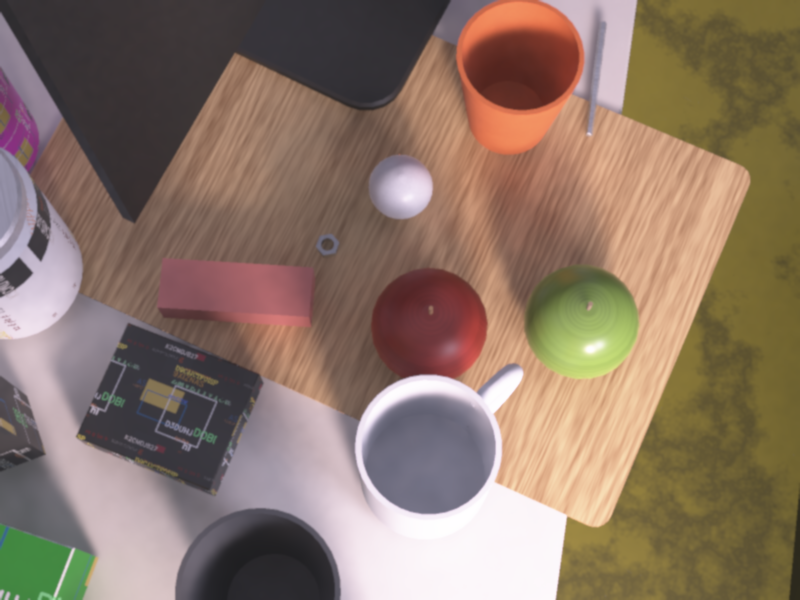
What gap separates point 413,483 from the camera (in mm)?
837

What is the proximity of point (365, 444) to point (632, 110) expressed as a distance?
41.68 inches

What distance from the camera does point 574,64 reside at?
0.825m

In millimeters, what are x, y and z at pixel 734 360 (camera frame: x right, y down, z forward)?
(400, 72, 1671)

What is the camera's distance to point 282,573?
2.709ft

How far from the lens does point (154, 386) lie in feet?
2.719

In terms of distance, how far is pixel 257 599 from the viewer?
2.696 feet

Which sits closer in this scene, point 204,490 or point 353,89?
point 204,490

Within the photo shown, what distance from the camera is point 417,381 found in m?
0.751

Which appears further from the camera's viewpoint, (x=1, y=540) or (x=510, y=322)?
(x=510, y=322)

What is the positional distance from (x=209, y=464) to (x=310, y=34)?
28.8 cm

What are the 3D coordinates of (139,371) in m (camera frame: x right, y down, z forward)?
(-0.155, 0.043, 0.831)

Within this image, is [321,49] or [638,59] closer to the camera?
[321,49]

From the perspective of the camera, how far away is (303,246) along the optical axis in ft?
2.887

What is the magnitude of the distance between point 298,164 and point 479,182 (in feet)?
0.382

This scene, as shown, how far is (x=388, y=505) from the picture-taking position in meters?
0.734

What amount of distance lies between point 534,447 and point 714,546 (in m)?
0.840
